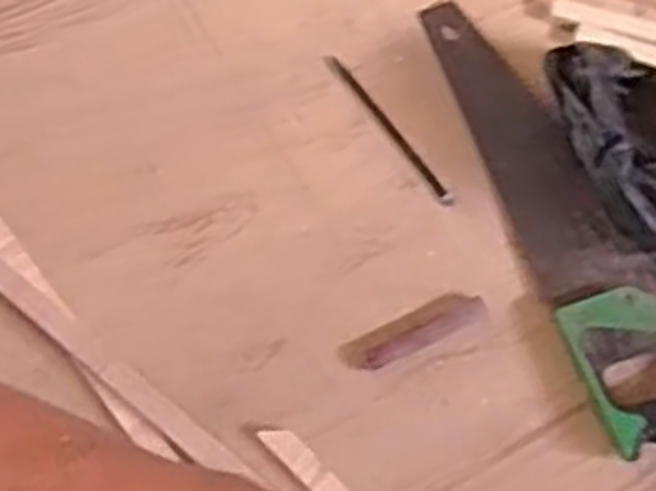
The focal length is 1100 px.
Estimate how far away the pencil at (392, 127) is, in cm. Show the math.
Edge pixels: (329, 56), (452, 205)
Real size parallel to the image plane ≈ 16.6 cm
Apparent size = √((452 - 329)² + (205 - 56)²) = 193 px
Depth = focal length × real size / apparent size = 1100 × 16.6 / 193 = 94.6 cm
